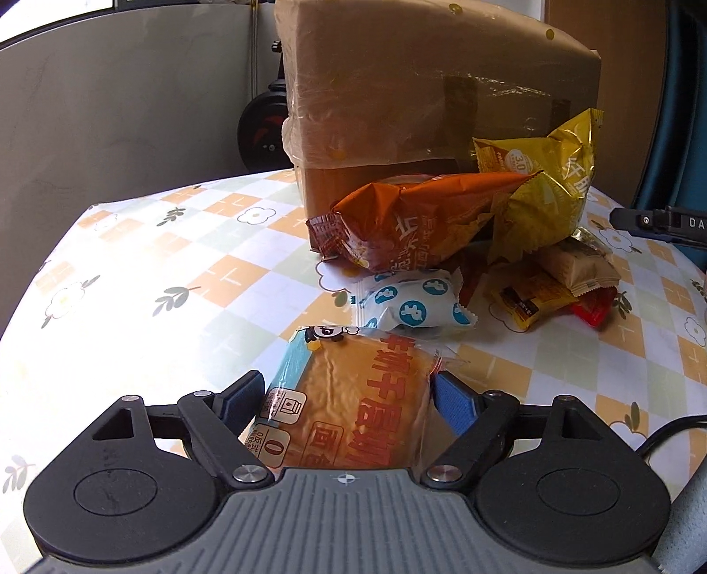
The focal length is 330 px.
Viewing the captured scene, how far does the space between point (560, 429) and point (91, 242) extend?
0.488 m

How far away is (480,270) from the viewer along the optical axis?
271mm

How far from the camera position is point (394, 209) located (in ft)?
0.568

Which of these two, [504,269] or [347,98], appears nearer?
[347,98]

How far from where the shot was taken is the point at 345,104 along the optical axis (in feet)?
0.664

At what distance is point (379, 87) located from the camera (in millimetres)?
197

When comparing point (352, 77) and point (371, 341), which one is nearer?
point (371, 341)

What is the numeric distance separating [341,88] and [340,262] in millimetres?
145

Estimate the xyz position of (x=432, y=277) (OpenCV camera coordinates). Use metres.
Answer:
(0.057, -0.013, 0.221)

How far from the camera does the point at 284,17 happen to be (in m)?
0.177

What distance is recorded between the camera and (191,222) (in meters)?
0.350

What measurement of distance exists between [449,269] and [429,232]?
5.5cm

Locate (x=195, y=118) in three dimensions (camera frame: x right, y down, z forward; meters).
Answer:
(-0.613, -0.710, 1.078)

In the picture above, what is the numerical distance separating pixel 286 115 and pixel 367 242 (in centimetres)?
114.6

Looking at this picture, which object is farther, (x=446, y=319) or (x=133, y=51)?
(x=133, y=51)

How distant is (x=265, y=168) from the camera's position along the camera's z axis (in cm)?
127.0

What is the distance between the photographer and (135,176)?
92.2cm

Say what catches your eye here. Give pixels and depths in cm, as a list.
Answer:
- wrapped bread pack (354,424): 11.9 cm
- white-and-blue pack (416,305): 20.1 cm
- yellow bag (544,199): 19.3 cm
- checked flower tablecloth (155,274): 27.7 cm
- orange bag (420,217): 18.2 cm
- plastic-wrapped cardboard box (420,88): 19.9 cm
